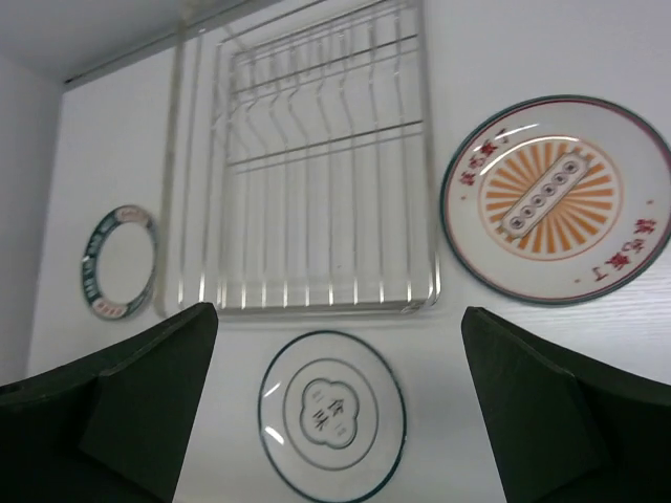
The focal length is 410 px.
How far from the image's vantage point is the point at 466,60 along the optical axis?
0.458 m

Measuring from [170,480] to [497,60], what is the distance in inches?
18.91

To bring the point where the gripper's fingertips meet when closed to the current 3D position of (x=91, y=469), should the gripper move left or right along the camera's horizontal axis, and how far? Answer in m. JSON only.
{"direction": "left", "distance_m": 0.044}

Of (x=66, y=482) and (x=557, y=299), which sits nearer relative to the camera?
(x=66, y=482)

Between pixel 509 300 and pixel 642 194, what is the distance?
14.9cm

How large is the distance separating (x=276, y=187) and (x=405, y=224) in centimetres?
18.6

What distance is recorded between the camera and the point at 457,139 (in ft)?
1.463

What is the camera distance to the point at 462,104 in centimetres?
45.0

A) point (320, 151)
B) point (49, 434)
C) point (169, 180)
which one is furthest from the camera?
point (169, 180)

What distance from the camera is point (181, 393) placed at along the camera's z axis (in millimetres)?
119

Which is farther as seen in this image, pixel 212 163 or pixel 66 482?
pixel 212 163

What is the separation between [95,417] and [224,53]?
66.6 centimetres

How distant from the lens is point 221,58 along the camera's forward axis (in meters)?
0.633

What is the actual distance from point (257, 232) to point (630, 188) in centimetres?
41.2

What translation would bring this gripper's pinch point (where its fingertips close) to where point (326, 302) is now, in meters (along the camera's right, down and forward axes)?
(-0.016, 0.032, 0.332)

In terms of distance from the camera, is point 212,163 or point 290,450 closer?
point 290,450

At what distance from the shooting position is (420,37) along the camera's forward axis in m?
0.485

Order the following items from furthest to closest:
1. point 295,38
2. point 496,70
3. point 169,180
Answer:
point 169,180
point 295,38
point 496,70

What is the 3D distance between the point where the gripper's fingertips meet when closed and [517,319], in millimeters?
297

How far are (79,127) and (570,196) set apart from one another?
2.742ft

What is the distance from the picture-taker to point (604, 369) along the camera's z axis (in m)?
0.088

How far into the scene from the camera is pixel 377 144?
487mm

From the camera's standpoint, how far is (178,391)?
0.117 m

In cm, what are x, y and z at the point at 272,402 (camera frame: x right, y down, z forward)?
(-8.4, 17.4, 48.9)

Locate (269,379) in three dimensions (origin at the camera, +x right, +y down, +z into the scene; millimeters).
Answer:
(-88, 149, 496)

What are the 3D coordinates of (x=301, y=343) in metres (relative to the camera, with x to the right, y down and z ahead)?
(-0.049, 0.102, 0.486)

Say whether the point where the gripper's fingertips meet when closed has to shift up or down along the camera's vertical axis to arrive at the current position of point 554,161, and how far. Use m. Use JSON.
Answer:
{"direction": "up", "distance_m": 0.114}
